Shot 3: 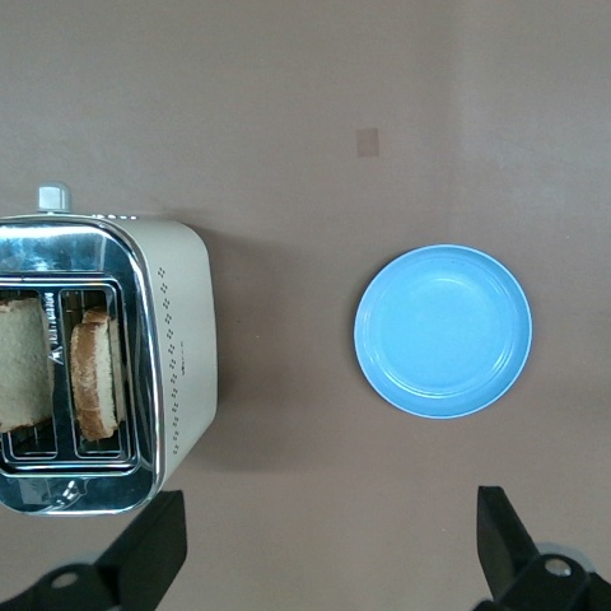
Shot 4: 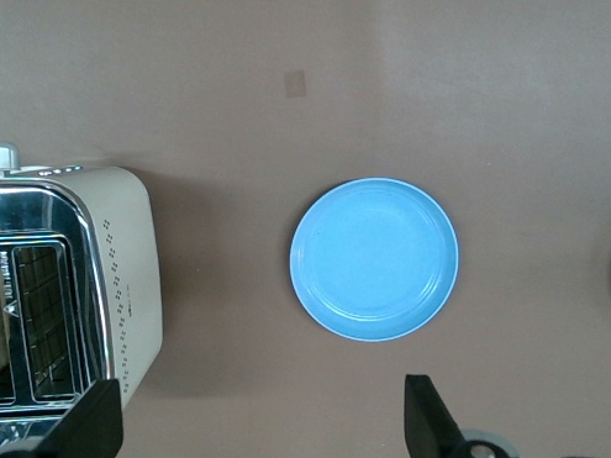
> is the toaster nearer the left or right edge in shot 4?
left
